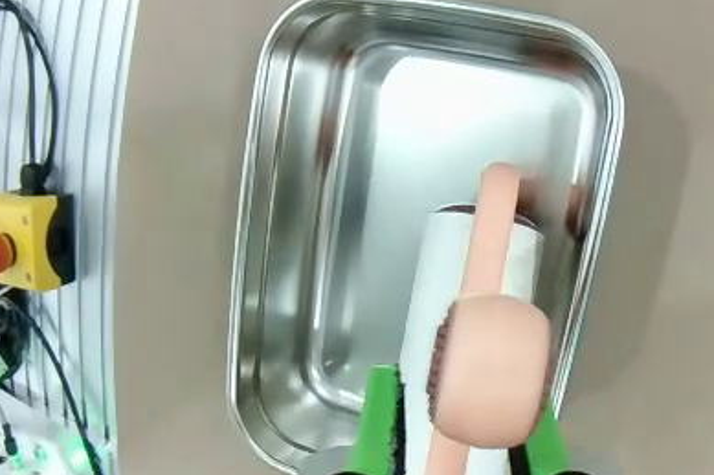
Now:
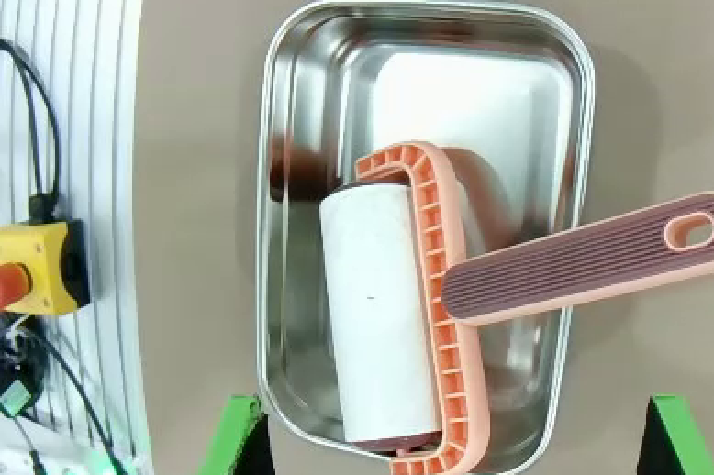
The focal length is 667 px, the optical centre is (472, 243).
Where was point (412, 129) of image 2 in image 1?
[417, 137]
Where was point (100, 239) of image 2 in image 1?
[90, 216]
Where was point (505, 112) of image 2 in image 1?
[519, 133]
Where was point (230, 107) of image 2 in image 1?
[225, 97]
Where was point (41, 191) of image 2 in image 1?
[34, 161]
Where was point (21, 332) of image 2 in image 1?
[3, 303]
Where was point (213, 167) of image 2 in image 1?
[203, 160]
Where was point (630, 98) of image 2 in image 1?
[657, 130]
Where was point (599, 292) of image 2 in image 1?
moved
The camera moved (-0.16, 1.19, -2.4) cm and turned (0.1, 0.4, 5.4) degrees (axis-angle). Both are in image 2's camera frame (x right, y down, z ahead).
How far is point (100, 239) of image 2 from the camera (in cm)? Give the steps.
Same point in image 1: (90, 216)
Lens distortion: too large to triangulate
Depth by eye ≈ 52.6 cm
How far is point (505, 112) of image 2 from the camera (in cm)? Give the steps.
Same point in image 1: (519, 133)
Lens distortion: small
Corrected for the turn = (519, 133) rotated by (-0.1, -0.4, -5.4) degrees = (504, 131)
Disparity in y = 131 - 112 = 19 px
Pixels from centre = 131 - 243 = -112 px
Depth = (focal length * move down - pixels from centre * move ahead) / disparity = (667 * 1.19 - (-112) * (-2.4)) / 19 = (793.73 - 268.8) / 19 = 524.93 / 19 = 27.6 cm
